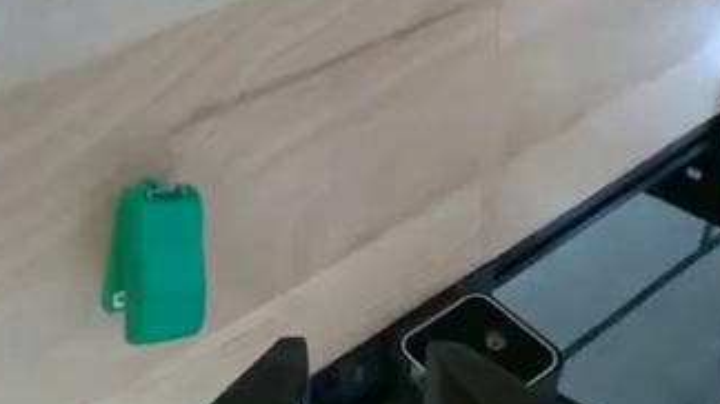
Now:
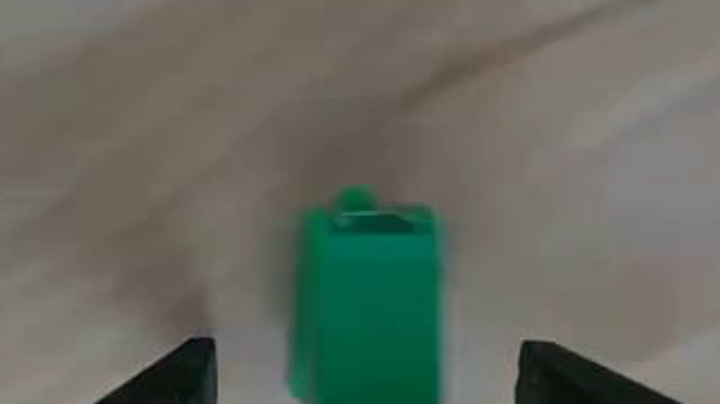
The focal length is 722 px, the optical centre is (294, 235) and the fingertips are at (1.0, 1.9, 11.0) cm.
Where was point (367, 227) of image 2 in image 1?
[162, 198]
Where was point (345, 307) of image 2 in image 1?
[154, 244]
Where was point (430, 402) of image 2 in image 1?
[202, 300]
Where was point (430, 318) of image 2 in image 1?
[200, 250]
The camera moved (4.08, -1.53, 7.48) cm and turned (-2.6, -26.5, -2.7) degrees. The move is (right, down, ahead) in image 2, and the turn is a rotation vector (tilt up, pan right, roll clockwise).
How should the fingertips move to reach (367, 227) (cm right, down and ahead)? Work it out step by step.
In image 1: (162, 198)
Lens distortion: small
Corrected for the turn = (162, 198) rotated by (2.6, 26.5, 2.7) degrees = (506, 165)
Shift in x = 506 - 367 = 139 px
Pixels from centre = 506 - 294 = 212 px
Depth = (focal length * move right - pixels from centre * move ahead) / shift = (722 * 4.08 - 212 * 7.48) / 139 = (2945.76 - 1585.76) / 139 = 1360 / 139 = 9.8 cm
Right of the camera = (x - centre x) * depth / focal length = (367 - 294) * 9.8 / 722 = 1.0 cm
Down from the camera = (y - centre y) * depth / focal length = (227 - 235) * 9.8 / 722 = -0.1 cm
From the fingertips = (right, down, depth) - fingertips = (1.0, -0.1, 9.8) - (1.0, 1.9, 11.0) = (0.0, -2.0, -1.2) cm
Between the fingers? no
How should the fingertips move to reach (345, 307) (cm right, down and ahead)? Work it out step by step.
In image 1: (154, 244)
Lens distortion: small
Corrected for the turn = (154, 244) rotated by (2.6, 26.5, 2.7) degrees = (495, 212)
Shift in x = 495 - 345 = 150 px
Pixels from centre = 495 - 294 = 201 px
Depth = (focal length * move right - pixels from centre * move ahead) / shift = (722 * 4.08 - 201 * 7.48) / 150 = (2945.76 - 1503.48) / 150 = 1442.28 / 150 = 9.6 cm
Right of the camera = (x - centre x) * depth / focal length = (345 - 294) * 9.6 / 722 = 0.7 cm
Down from the camera = (y - centre y) * depth / focal length = (307 - 235) * 9.6 / 722 = 1.0 cm
From the fingertips = (right, down, depth) - fingertips = (0.7, 1.0, 9.6) - (1.0, 1.9, 11.0) = (-0.3, -0.9, -1.4) cm
Between the fingers? maybe
